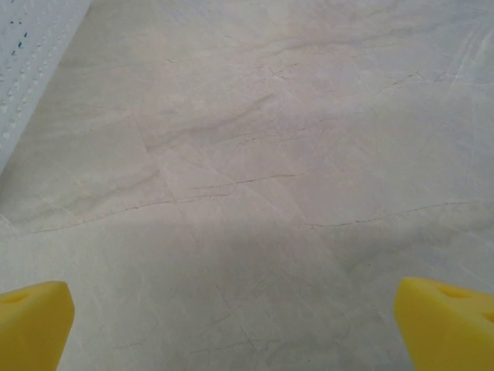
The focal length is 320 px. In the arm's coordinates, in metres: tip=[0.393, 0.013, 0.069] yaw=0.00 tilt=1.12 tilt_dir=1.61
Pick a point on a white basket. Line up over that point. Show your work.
White basket: pixel (25, 17)
Where the gripper would land: (245, 338)
Error right in the image ≈ -0.140 m
Error up in the image ≈ 0.193 m
Image right, in the arm's axes = (cos(yaw), sin(yaw)) = (cos(0.00), sin(0.00)) = (1.000, 0.000)
Image up, in the arm's axes = (-sin(yaw), cos(yaw)) = (0.000, 1.000)
Move = error right × image right + error up × image up = -0.140 × (1.000, 0.000) + 0.193 × (0.000, 1.000) = (-0.140, 0.193) m
New position = tip + move = (0.393, 0.013) + (-0.140, 0.193) = (0.253, 0.206) m
Distance to move = √((-0.140)² + 0.193²) = 0.238 m
Lined up before moving (within 0.02 m)? 0.238 ≥ 0.02, so no
